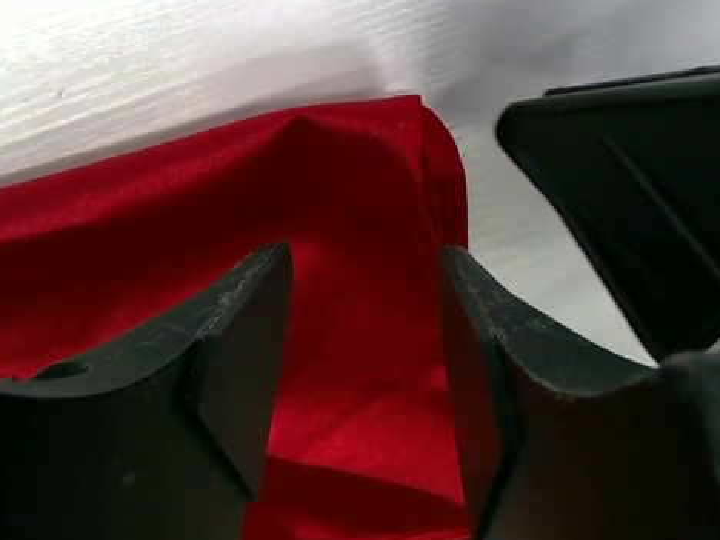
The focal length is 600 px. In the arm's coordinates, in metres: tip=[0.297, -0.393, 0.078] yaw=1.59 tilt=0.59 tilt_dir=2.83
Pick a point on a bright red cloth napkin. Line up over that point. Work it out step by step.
Bright red cloth napkin: pixel (14, 277)
Going straight down, the gripper lands at: (333, 184)
Error right in the image ≈ -0.104 m
Error up in the image ≈ -0.025 m
Image right, in the arm's axes = (cos(yaw), sin(yaw)) = (cos(1.59), sin(1.59)) = (-0.019, 1.000)
Image up, in the arm's axes = (-sin(yaw), cos(yaw)) = (-1.000, -0.019)
Move = error right × image right + error up × image up = -0.104 × (-0.019, 1.000) + (-0.025) × (-1.000, -0.019) = (0.027, -0.104) m
New position = tip + move = (0.297, -0.393) + (0.027, -0.104) = (0.324, -0.497) m
Distance to move = √(0.027² + (-0.104)²) = 0.107 m
Lined up to begin with (within 0.02 m)? 0.107 ≥ 0.02, so no
